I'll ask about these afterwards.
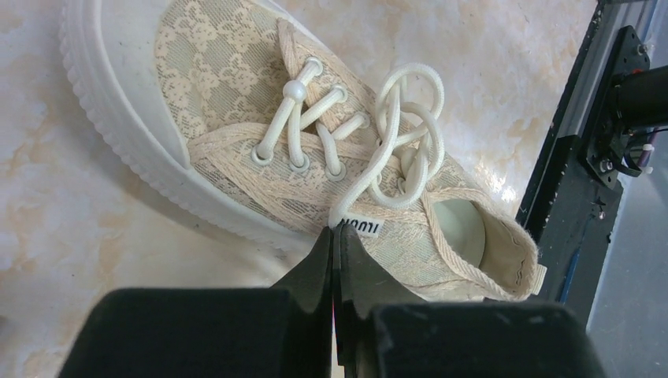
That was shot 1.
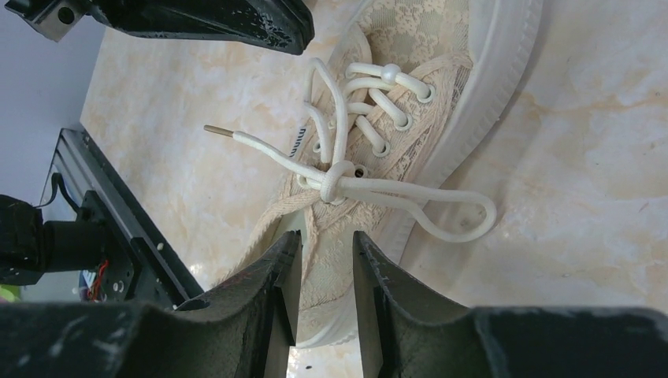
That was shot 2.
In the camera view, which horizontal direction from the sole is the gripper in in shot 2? left
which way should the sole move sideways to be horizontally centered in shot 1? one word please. right
